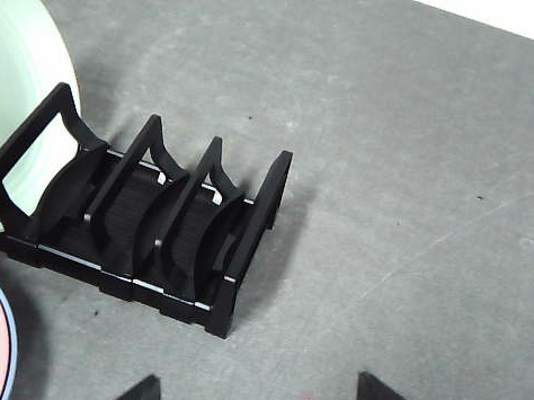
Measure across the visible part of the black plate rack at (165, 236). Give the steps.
Real span ≈ 17.3 cm
Edges: (2, 148), (256, 245)
Apparent span = √((256 - 2)² + (245 - 148)²) = 272 px
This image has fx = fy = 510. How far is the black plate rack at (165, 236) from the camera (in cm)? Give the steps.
Depth = focal length · real span / apparent span = 510 · 17.3 / 272 = 32.4 cm
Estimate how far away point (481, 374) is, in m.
0.38
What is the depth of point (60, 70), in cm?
39.0
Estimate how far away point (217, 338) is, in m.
0.36
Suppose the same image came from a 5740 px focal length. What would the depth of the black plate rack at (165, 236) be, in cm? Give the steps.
Depth = focal length · real span / apparent span = 5740 · 17.3 / 272 = 365.1 cm
